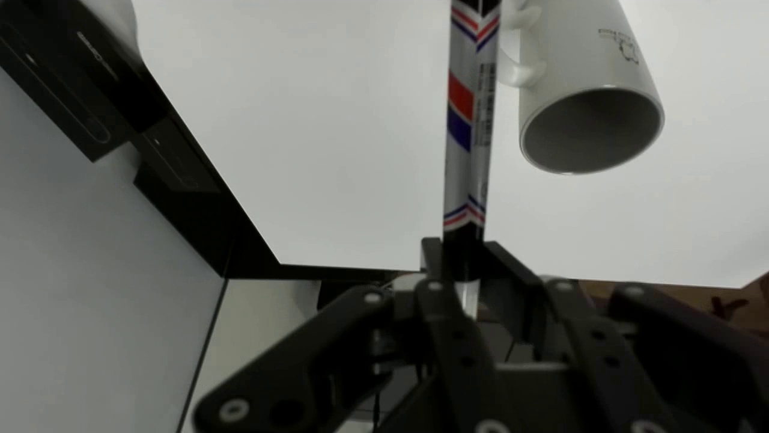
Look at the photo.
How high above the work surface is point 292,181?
0.0 cm

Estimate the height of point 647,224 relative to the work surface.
0.0 cm

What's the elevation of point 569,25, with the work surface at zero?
5.8 cm

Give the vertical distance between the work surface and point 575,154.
11.3 cm

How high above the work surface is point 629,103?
10.2 cm

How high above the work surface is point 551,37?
6.3 cm

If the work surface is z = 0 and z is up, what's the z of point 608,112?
9.5 cm

